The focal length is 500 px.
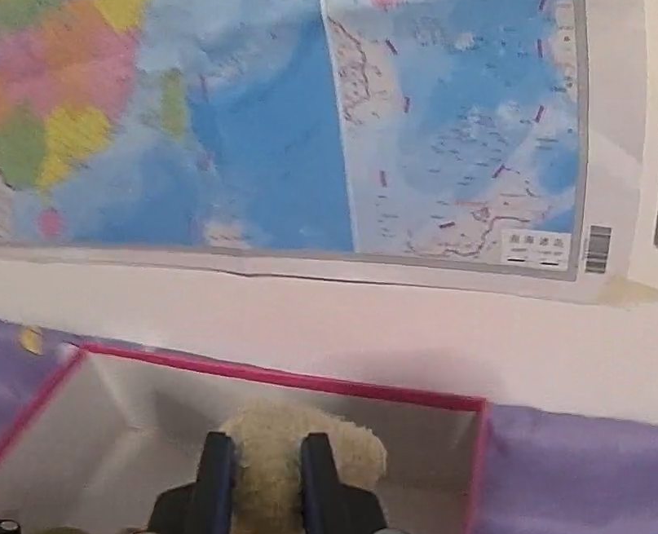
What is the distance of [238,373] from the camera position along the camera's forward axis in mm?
298

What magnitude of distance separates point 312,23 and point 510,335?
0.211 metres

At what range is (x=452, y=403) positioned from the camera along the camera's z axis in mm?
255

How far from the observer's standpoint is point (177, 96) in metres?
0.295

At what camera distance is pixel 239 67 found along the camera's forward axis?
10.73 inches

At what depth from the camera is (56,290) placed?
0.441 m

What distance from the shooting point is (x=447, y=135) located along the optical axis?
0.253 meters

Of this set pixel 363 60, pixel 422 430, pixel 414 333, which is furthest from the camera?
pixel 414 333

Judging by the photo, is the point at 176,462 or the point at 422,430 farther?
the point at 176,462

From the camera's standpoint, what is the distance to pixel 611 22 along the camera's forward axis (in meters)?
0.192

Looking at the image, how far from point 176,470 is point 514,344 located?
0.840 ft

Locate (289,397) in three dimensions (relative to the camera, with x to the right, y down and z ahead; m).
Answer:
(-0.023, 0.078, 0.294)

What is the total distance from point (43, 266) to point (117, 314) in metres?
0.096

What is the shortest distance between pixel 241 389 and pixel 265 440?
0.588ft

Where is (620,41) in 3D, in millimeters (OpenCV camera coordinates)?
(142, -111, 194)

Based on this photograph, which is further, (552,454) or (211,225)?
(211,225)

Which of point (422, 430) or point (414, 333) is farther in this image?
point (414, 333)

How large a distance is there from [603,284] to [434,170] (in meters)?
0.115

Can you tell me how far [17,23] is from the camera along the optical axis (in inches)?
11.99

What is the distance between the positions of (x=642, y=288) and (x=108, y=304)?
413 mm

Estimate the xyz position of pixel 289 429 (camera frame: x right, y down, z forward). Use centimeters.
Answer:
(-1.1, 4.6, 13.8)

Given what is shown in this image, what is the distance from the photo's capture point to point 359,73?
0.830 ft

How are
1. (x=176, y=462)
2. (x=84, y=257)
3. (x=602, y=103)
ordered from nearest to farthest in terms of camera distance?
1. (x=602, y=103)
2. (x=176, y=462)
3. (x=84, y=257)
